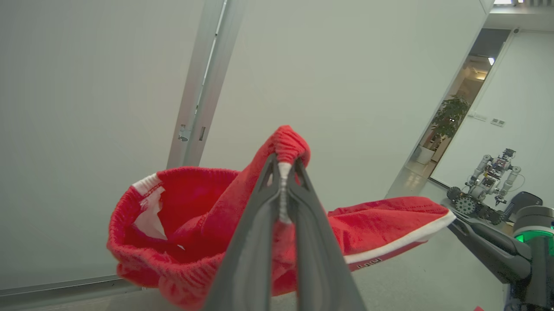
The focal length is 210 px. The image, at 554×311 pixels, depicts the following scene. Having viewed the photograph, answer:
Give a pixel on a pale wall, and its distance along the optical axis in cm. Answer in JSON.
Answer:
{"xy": [346, 65], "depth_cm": 60.6}

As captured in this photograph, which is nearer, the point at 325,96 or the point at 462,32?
the point at 325,96

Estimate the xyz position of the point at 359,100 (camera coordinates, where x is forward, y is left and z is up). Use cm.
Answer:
(69.1, -27.1, 15.9)

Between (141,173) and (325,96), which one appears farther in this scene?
(325,96)

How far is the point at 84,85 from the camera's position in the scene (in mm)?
346

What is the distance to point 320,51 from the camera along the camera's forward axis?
548mm

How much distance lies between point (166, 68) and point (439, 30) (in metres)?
0.904

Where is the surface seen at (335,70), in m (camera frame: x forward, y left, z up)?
(0.594, -0.167, 0.223)

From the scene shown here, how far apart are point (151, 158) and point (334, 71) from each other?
0.517 metres

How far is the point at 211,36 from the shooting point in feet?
1.350

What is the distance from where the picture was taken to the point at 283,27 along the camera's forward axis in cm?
47.8

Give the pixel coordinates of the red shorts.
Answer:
(380, 216)

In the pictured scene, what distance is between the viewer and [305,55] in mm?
532

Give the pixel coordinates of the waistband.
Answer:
(185, 172)

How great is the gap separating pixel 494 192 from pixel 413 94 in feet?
9.584

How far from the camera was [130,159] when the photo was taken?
1.417ft

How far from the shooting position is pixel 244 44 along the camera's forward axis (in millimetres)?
455

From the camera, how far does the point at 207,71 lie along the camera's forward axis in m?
0.439

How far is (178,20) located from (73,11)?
15.4cm

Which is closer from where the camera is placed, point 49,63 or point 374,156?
point 49,63
